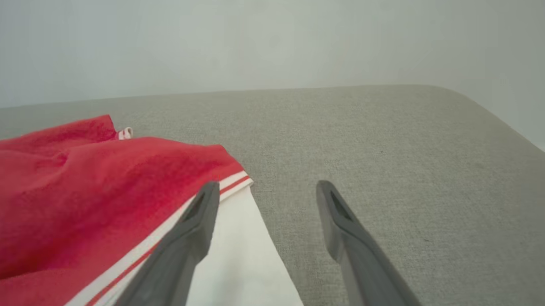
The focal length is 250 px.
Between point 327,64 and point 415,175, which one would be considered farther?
point 327,64

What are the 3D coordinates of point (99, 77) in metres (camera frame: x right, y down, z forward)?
(-0.384, -0.167, 0.544)

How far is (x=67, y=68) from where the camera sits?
20.90 inches

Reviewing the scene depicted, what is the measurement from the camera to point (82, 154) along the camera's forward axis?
16.9 cm

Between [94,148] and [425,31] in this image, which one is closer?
[94,148]

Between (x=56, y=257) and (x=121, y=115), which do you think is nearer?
(x=56, y=257)

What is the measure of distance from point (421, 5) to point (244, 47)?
0.346m

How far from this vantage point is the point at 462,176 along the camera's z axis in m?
0.222

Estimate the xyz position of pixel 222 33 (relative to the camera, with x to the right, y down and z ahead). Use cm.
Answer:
(-9.8, -23.7, 49.2)

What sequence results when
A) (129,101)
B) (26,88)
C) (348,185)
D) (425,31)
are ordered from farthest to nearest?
(26,88) → (425,31) → (129,101) → (348,185)

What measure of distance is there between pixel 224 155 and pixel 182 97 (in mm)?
213

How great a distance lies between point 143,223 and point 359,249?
0.163m

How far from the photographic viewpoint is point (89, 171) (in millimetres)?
163

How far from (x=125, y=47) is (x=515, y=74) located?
0.849 metres

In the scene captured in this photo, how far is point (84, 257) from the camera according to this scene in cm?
16.0

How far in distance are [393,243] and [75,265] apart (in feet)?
0.709

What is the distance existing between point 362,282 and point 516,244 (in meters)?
0.189

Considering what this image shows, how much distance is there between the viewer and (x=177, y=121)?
30.9cm

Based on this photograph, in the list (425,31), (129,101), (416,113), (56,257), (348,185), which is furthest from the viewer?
(425,31)

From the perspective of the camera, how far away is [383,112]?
1.047 feet

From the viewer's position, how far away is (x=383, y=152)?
9.79 inches

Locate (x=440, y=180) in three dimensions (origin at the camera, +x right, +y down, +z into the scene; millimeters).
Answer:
(152, 25, 217)

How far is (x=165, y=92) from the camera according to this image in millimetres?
566
